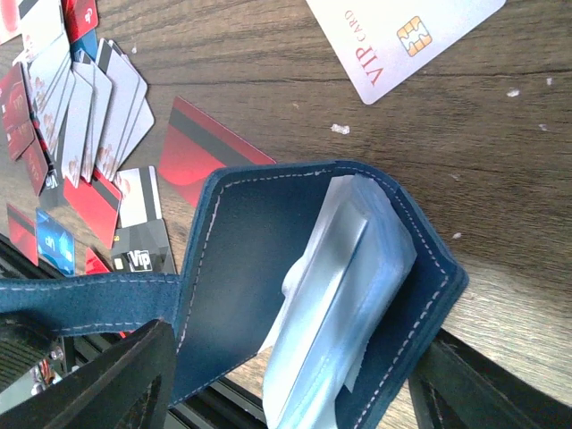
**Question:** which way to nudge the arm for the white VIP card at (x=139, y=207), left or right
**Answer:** left

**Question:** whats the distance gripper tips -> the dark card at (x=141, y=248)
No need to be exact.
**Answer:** 0.19 meters

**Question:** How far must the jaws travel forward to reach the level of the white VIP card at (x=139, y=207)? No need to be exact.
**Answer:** 0.15 meters

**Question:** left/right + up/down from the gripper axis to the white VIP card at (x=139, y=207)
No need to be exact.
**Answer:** left: 0.11 meters, then down: 0.03 meters

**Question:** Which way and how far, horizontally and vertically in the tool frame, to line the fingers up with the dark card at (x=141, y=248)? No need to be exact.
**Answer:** left: 0.11 meters, then down: 0.06 meters

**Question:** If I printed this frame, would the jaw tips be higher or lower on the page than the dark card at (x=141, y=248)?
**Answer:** lower

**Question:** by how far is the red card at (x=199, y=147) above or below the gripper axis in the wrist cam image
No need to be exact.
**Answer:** up: 0.02 meters

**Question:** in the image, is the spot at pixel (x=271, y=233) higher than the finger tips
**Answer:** yes

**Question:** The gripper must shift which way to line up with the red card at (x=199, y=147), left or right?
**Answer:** left

